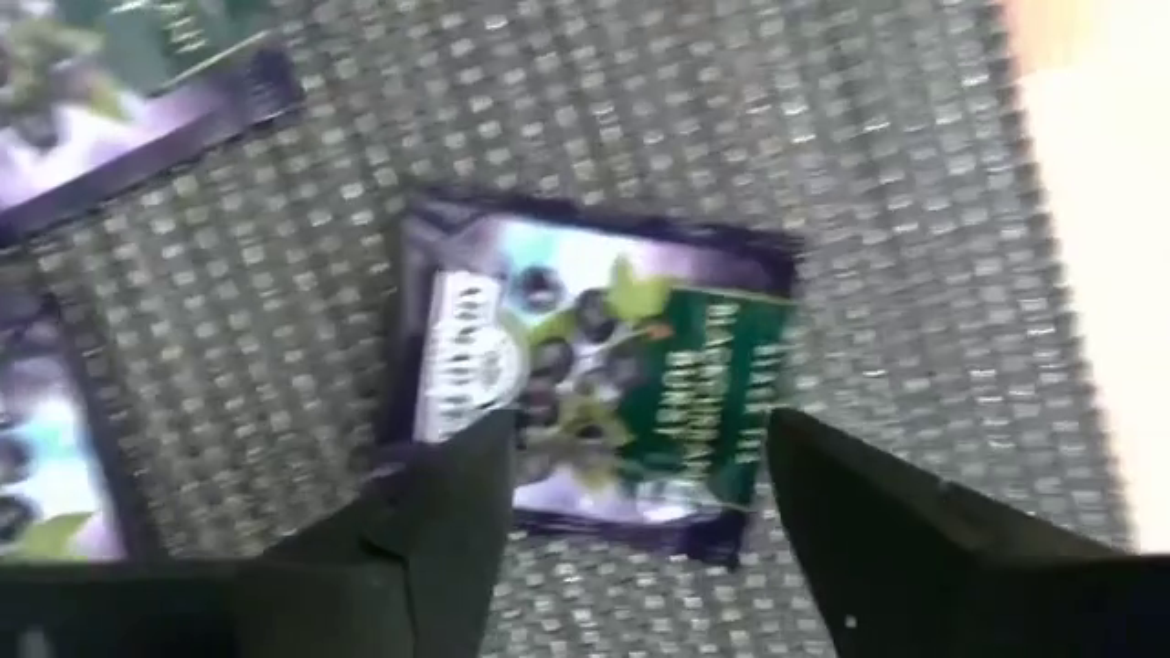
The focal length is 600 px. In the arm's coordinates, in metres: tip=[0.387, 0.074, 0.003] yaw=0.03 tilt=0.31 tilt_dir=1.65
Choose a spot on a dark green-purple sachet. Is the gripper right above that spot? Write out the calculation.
Dark green-purple sachet: pixel (604, 373)
Spot straight below the gripper: (649, 419)
Offset right in the image ~ -0.009 m
Offset up in the image ~ 0.009 m
Image right, in the arm's axes = (cos(yaw), sin(yaw)) = (cos(0.03), sin(0.03)) = (1.000, 0.030)
Image up, in the arm's axes = (-sin(yaw), cos(yaw)) = (-0.030, 1.000)
Move = offset right * image right + offset up * image up = -0.009 * (1.000, 0.030) + 0.009 * (-0.030, 1.000) = (-0.009, 0.009) m
Goal = tip + move = (0.387, 0.074) + (-0.009, 0.009) = (0.378, 0.083) m
Distance to move = sqrt((-0.009)**2 + 0.009**2) = 0.013 m
Lined up (within 0.02 m)? 0.013 < 0.02, so yes
